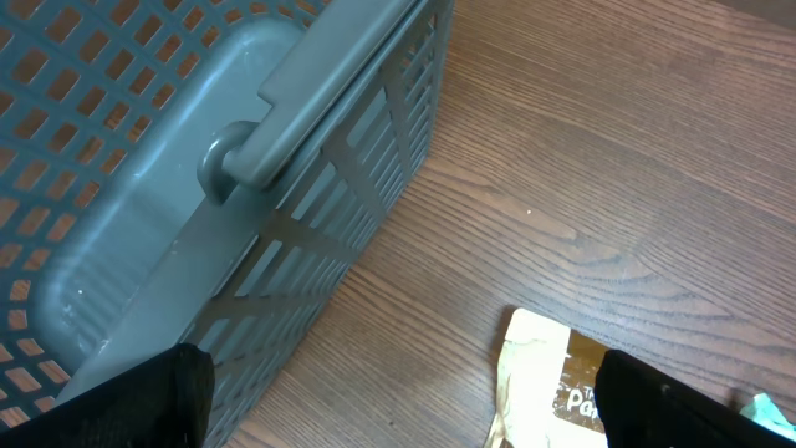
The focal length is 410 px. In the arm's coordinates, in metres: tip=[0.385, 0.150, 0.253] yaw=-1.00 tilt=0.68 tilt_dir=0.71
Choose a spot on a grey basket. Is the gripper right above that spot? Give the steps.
Grey basket: at (142, 230)
Going straight down, the gripper lands at: (430, 329)
Error right in the image: about -0.269 m
Error up in the image: about 0.087 m
Image right, in the arm's axes = (cos(yaw), sin(yaw)) = (cos(-1.00), sin(-1.00)) = (0.540, -0.841)
Image up, in the arm's axes = (-sin(yaw), cos(yaw)) = (0.841, 0.540)
Move = error right * image right + error up * image up = -0.269 * (0.540, -0.841) + 0.087 * (0.841, 0.540) = (-0.072, 0.273) m
New position = tip + move = (0.385, 0.150) + (-0.072, 0.273) = (0.313, 0.423) m
Distance to move = sqrt((-0.072)^2 + 0.273^2) = 0.282 m
Lined up (within 0.02 m)? 0.282 >= 0.02, so no
